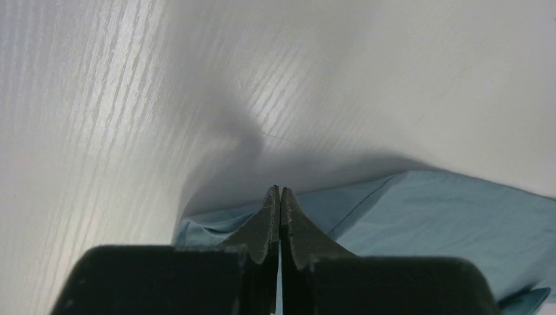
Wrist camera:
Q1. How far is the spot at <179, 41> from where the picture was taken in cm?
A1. 12.5 cm

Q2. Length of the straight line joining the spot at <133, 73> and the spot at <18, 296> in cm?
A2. 16.3 cm

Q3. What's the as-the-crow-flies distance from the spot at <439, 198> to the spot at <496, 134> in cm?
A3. 6.7 cm

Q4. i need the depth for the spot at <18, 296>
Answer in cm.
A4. 17.4 cm

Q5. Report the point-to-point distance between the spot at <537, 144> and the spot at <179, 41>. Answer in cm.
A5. 29.6 cm

